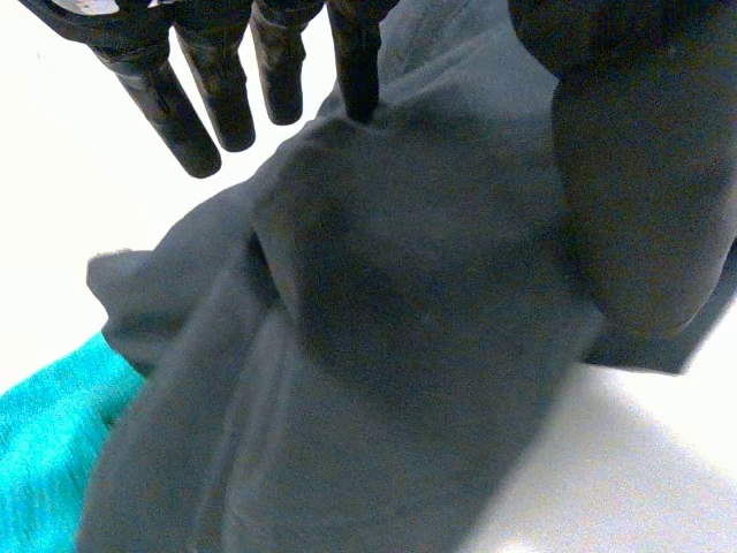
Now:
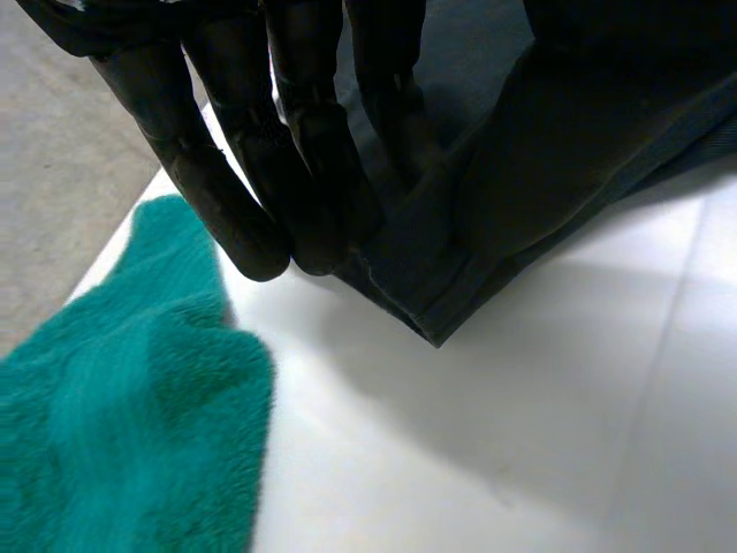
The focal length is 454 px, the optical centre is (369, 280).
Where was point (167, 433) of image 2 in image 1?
[71, 504]
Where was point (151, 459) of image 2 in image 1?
[54, 522]
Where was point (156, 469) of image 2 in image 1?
[55, 531]
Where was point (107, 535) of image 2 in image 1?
out of view
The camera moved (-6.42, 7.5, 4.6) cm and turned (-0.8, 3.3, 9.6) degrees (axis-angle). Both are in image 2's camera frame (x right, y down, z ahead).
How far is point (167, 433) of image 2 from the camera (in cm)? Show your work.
Same point in image 1: (71, 504)
Lens distortion: small
Corrected for the turn = (71, 504) rotated by (0.8, -3.3, -9.6) degrees = (78, 555)
Disparity in y = 555 - 433 = 122 px
Pixels from centre = 555 - 280 = 275 px
Depth = (focal length * move down - pixels from centre * move ahead) / disparity = (454 * 7.5 - 275 * 4.6) / 122 = (3405 - 1265) / 122 = 2140 / 122 = 17.5 cm
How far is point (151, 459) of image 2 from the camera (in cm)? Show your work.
Same point in image 1: (54, 522)
Lens distortion: small
Corrected for the turn = (54, 522) rotated by (0.8, -3.3, -9.6) degrees = (63, 576)
Disparity in y = 576 - 459 = 117 px
Pixels from centre = 576 - 280 = 296 px
Depth = (focal length * move down - pixels from centre * move ahead) / disparity = (454 * 7.5 - 296 * 4.6) / 117 = (3405 - 1361.6) / 117 = 2043.4 / 117 = 17.5 cm
